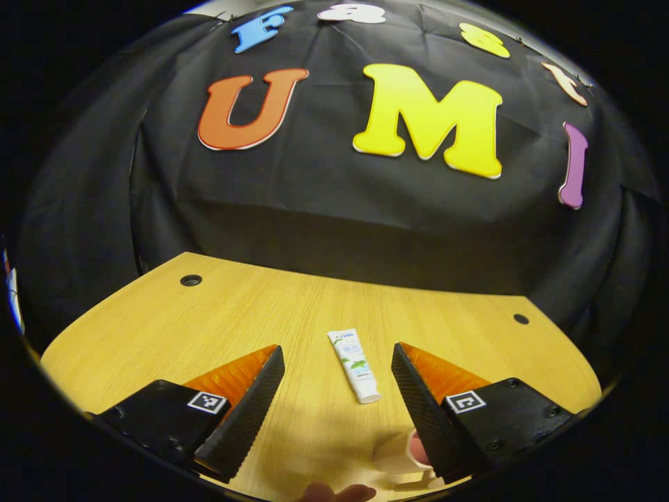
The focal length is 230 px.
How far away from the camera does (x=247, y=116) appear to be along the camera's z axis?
0.388 metres

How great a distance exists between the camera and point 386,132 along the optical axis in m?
0.368

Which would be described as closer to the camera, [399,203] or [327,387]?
[327,387]

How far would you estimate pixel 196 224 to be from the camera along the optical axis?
47.6 centimetres

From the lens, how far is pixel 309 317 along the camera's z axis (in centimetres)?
35.9

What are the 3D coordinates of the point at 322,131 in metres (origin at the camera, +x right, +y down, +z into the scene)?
(-0.027, -0.270, 0.384)

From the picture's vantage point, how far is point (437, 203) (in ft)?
1.310

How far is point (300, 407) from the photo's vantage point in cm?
18.9

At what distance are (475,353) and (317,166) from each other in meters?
0.486

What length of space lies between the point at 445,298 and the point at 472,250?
0.141 metres

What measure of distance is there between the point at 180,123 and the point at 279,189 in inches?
15.36

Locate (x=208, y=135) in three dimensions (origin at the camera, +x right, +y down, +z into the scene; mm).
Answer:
(-305, -314, 405)

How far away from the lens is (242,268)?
48.8 cm

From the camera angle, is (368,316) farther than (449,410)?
Yes

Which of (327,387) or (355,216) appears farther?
(355,216)

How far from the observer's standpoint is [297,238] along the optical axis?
1.524 ft

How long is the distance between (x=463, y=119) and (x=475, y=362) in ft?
1.717
